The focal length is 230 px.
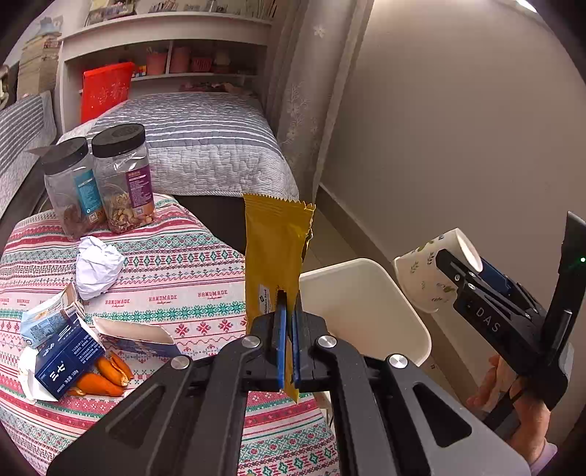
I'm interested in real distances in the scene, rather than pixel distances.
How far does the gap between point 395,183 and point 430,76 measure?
372mm

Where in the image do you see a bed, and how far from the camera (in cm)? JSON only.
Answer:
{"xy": [198, 147], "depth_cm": 38.8}

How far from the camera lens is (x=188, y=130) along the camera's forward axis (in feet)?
1.265

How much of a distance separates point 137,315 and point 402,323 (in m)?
0.435

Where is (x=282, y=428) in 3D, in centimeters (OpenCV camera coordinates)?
(-0.7, 20.8, 18.8)

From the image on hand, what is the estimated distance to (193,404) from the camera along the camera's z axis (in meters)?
0.056

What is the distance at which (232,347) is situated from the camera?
7.4 centimetres

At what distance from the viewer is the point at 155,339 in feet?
0.598

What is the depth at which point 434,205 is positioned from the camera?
539 millimetres

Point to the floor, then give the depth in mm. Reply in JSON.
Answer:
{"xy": [330, 234], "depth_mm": 870}

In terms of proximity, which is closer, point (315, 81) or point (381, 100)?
point (315, 81)

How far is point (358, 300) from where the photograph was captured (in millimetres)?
457

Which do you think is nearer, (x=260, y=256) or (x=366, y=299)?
(x=260, y=256)

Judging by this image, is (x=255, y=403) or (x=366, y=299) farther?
(x=366, y=299)

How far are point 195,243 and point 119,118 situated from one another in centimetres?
40.6

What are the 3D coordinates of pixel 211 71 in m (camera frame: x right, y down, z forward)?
(-0.400, -0.882, 0.874)

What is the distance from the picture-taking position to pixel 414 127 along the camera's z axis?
0.529 metres

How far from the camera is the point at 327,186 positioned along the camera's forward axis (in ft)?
3.020

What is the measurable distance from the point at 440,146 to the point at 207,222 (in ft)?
2.128
